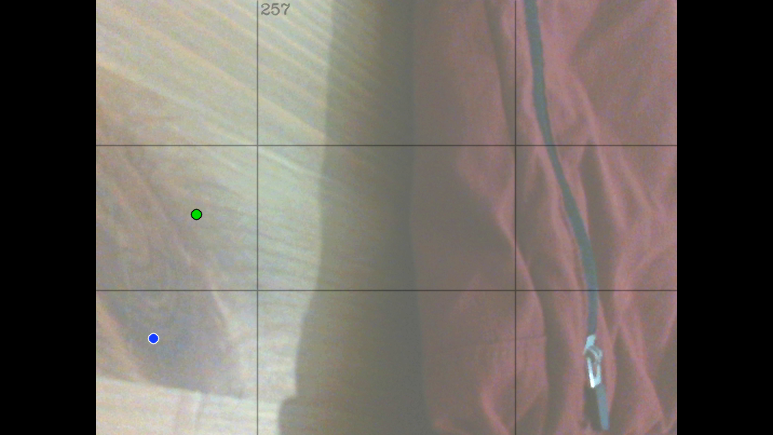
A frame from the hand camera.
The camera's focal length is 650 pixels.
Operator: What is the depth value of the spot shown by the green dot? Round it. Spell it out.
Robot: five inches
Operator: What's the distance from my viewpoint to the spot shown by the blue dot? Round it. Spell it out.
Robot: four inches
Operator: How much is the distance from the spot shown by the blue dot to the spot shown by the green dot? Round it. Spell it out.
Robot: one inch
